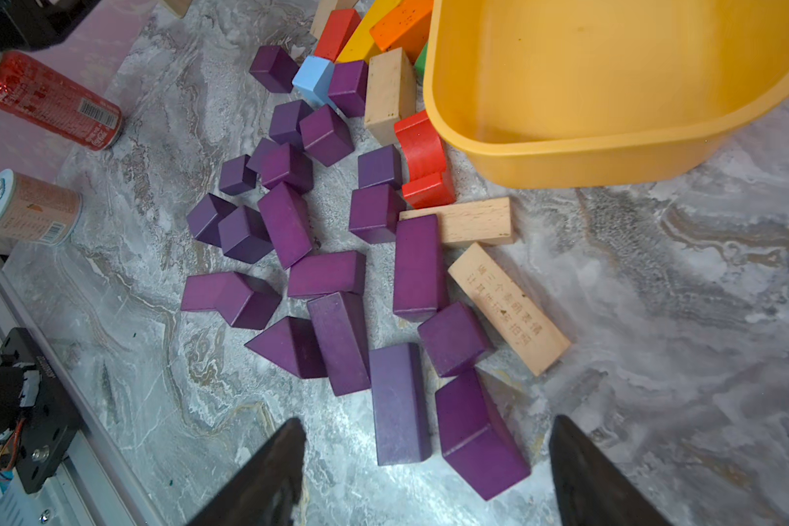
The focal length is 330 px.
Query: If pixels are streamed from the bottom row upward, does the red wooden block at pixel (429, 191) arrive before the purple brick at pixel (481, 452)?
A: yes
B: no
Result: B: no
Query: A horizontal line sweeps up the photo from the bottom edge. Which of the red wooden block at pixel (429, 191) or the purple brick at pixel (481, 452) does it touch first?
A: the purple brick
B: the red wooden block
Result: A: the purple brick
